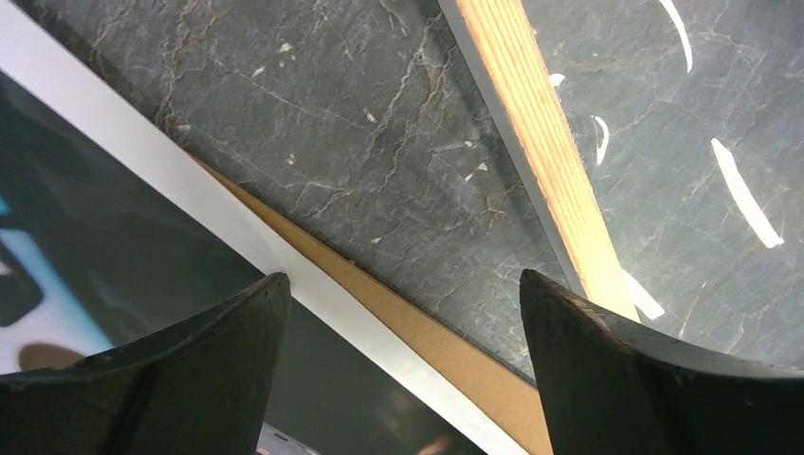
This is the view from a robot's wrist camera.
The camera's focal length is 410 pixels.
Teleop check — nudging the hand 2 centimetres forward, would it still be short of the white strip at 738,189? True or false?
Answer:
true
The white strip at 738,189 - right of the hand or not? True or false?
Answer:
true
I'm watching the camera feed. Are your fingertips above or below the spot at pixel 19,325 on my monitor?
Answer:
above
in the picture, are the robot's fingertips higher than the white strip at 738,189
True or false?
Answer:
false
